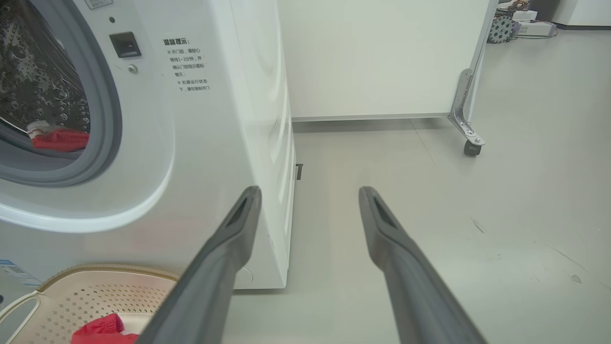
how far the spot at pixel 153,221 from the spot at pixel 184,115
Report lengths in mm.

approximately 185 mm

the spot at pixel 305,281 further from lens than the spot at pixel 535,36
True or false?

false

Report the depth value at the spot at pixel 427,275. Report lengths in mm.

approximately 69 mm

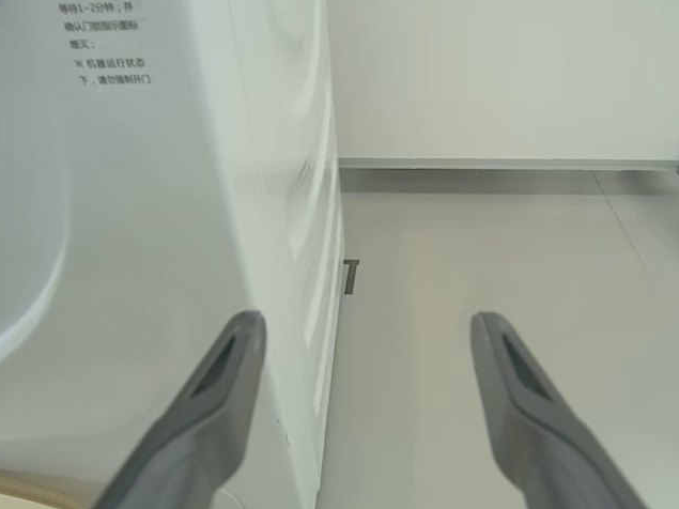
how far the spot at pixel 241,333 from the spot at pixel 148,263
Report lengths in mm.

approximately 188 mm

the spot at pixel 32,410 further from lens than the spot at pixel 258,268
True or false?

true

Report the depth value at the spot at pixel 318,388. Report lengths in mm.

approximately 506 mm

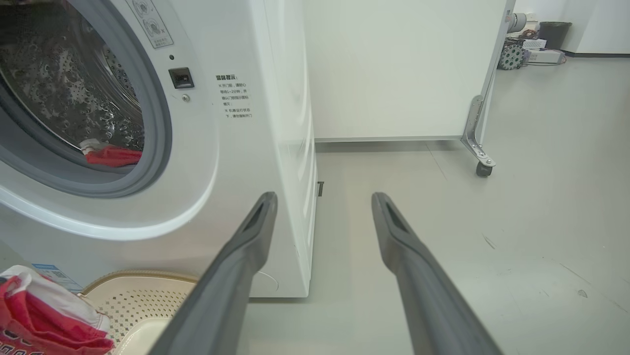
how far the spot at pixel 65,244 from the spot at pixel 233,117
Report lengths in mm.

approximately 431 mm

the spot at pixel 259,32 further from lens than the spot at pixel 357,318
True or false?

false

Report the depth value at the spot at pixel 543,262. Report lengths in mm.

approximately 537 mm

